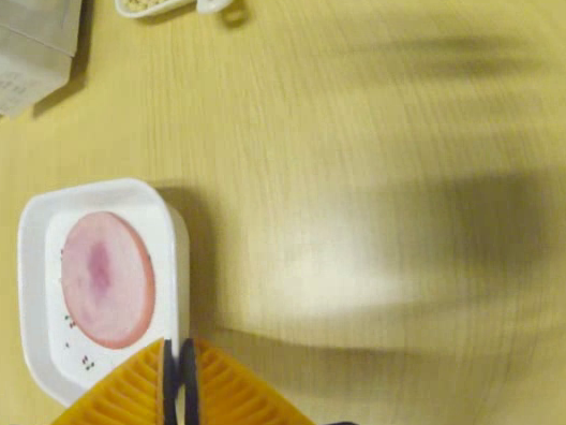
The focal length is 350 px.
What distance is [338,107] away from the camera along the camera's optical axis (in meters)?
0.155

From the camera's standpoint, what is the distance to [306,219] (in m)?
0.155

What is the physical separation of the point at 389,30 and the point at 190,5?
13.1 centimetres

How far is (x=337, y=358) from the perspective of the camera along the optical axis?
0.144 metres

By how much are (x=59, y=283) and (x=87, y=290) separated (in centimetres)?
3.9

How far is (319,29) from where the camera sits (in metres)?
0.160

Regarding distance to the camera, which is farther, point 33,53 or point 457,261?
point 33,53

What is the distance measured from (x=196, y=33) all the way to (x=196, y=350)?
19.9cm

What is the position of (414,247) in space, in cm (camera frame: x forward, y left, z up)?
(14.0, -5.8, -1.6)

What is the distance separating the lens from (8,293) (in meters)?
0.220

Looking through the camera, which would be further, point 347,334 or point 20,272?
point 20,272

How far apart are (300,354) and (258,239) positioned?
6.5 cm

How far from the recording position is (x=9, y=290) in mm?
220

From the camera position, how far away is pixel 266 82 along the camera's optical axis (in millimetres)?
166

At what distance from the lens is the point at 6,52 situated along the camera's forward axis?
139mm

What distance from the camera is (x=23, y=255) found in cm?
17.9

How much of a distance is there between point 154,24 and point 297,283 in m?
0.208

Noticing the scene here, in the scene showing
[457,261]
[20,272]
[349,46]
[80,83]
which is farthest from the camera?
[80,83]

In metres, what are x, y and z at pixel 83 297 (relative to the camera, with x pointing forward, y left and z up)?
(0.168, 0.112, -0.058)

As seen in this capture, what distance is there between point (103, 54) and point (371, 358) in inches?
10.94

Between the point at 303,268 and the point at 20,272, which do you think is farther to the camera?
the point at 20,272

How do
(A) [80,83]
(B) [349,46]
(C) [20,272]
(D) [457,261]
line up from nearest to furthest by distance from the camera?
(D) [457,261]
(B) [349,46]
(C) [20,272]
(A) [80,83]

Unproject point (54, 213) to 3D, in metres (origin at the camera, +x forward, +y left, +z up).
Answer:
(0.187, 0.148, -0.001)
